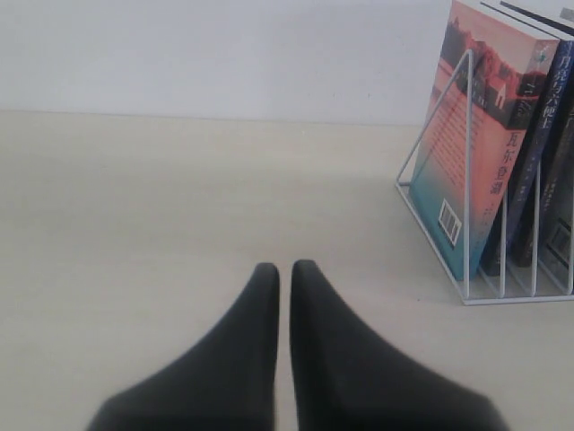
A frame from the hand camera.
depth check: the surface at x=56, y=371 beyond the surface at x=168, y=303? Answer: No.
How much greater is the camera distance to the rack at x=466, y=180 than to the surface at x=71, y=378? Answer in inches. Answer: 3.0 inches.
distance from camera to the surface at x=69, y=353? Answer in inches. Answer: 12.9 inches.
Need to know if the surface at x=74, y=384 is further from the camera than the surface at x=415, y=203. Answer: No.
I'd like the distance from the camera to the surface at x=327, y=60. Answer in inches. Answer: 25.1 inches.
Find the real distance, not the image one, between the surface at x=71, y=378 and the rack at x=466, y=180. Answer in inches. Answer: 13.6 inches.
